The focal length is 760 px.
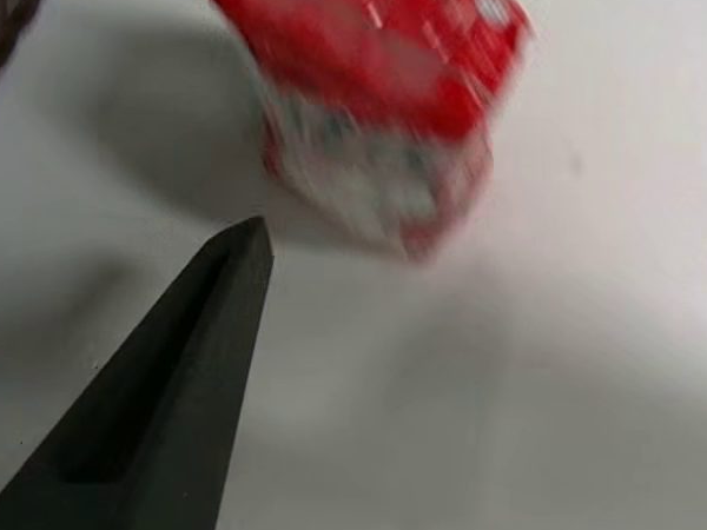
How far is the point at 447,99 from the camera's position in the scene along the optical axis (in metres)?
0.116

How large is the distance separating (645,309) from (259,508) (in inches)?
4.30

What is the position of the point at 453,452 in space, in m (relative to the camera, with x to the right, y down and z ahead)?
(0.025, 0.047, 0.186)

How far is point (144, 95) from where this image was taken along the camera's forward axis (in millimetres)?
208

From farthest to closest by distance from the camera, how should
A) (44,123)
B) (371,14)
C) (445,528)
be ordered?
(44,123) > (445,528) > (371,14)

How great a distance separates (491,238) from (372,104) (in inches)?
3.34

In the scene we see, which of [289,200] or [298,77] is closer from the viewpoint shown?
[298,77]

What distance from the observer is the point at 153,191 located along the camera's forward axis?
0.203m

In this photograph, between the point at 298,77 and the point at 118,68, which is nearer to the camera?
the point at 298,77

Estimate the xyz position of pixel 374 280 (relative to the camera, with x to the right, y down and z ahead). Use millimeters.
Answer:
(6, 4, 196)

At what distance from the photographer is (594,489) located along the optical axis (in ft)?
0.601

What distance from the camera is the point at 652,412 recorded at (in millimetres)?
187

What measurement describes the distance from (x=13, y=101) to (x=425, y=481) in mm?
140

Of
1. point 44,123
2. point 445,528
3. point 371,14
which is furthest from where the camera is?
point 44,123

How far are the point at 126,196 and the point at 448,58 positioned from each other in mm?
112

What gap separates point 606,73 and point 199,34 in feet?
0.364

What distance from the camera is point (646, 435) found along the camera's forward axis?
0.185m

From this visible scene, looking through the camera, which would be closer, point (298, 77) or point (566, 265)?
point (298, 77)

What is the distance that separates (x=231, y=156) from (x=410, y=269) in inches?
2.15

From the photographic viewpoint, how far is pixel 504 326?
19.3 centimetres

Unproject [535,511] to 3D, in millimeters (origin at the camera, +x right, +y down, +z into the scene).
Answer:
(45, 61, 183)

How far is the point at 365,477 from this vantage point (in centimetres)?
18.6

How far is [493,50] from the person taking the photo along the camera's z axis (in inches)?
4.64
